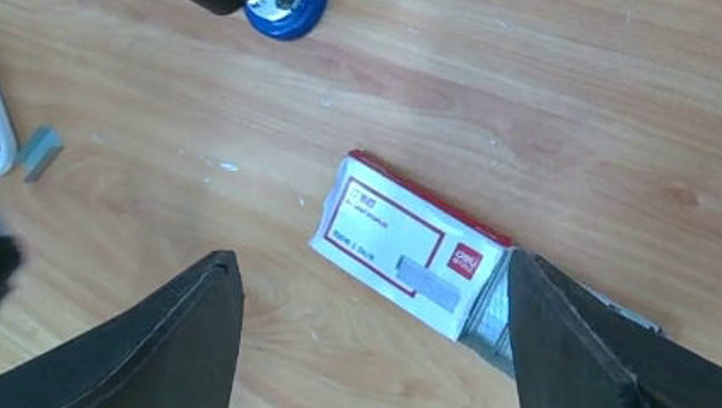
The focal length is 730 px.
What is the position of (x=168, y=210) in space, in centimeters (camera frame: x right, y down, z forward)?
(-8.5, 0.3, 32.7)

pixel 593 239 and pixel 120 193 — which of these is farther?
pixel 120 193

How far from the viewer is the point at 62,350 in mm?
96

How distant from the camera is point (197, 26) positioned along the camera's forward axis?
311 mm

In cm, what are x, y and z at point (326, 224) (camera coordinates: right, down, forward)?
(-1.2, 0.7, 27.5)

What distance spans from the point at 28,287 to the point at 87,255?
0.049 meters

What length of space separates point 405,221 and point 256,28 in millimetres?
98

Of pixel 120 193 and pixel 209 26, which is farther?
pixel 120 193

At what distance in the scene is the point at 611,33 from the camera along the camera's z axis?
230mm

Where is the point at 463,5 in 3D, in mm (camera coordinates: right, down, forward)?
(36, -69, 253)

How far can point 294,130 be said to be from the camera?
0.956 ft

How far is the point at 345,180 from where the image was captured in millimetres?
269

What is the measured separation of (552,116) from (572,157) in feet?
0.050

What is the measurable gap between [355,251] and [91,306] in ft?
0.519

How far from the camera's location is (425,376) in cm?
27.2

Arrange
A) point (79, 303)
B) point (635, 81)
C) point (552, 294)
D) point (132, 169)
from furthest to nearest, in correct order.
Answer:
1. point (79, 303)
2. point (132, 169)
3. point (635, 81)
4. point (552, 294)

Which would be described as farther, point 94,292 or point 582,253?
point 94,292

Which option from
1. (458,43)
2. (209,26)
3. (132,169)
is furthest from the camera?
(132,169)

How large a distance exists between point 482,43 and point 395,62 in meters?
0.034

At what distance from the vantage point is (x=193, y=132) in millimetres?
317

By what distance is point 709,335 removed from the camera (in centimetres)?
22.4

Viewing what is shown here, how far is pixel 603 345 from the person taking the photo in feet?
0.306

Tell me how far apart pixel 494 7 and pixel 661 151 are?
7.3cm
